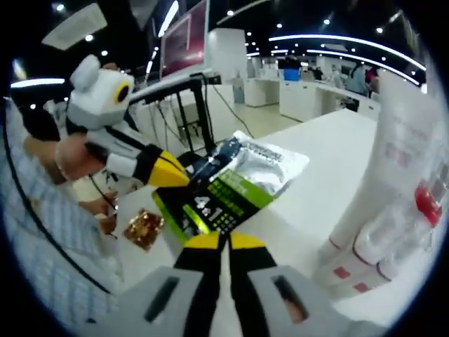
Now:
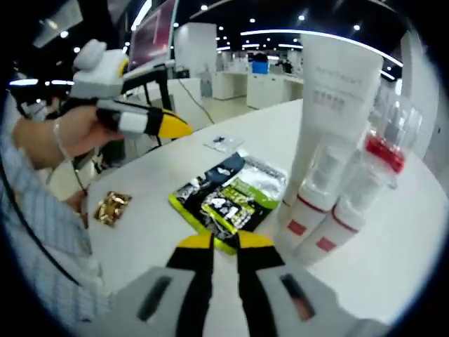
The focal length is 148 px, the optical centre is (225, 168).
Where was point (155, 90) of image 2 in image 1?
[189, 96]
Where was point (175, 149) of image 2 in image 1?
hidden
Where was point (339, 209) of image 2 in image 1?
[383, 262]
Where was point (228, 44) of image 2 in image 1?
[257, 50]
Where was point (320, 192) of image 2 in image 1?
[373, 249]
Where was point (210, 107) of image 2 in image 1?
[244, 114]
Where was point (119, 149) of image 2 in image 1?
hidden
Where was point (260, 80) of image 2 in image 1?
[292, 88]
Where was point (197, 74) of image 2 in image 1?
[228, 80]
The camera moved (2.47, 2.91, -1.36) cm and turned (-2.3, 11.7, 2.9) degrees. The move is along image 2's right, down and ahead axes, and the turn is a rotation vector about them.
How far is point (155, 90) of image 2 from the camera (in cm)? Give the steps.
Same point in image 1: (189, 96)
Lens distortion: too large to triangulate
Depth by eye ≈ 136.7 cm
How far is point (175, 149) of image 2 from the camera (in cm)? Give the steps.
Same point in image 1: hidden, so can't triangulate
Depth by eye ≈ 29.8 cm
